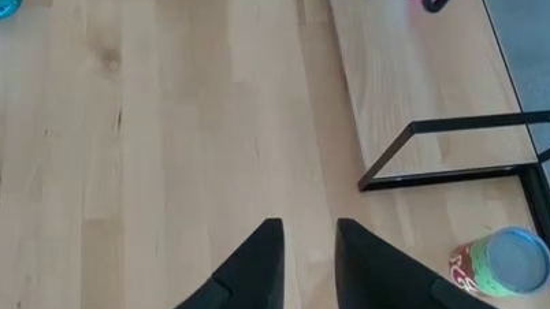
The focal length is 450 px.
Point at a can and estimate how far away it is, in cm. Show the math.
Pixel: (502, 264)
Opposite edges: (500, 230), (500, 296)
Size in the image = 296 − 230 = 66 px
True size ≈ 6.4 cm
Depth = focal length × true size / size in the image = 450 × 6.4 / 66 = 43.6 cm
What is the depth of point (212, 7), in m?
0.613
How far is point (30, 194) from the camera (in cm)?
51.1
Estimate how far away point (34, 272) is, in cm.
48.1
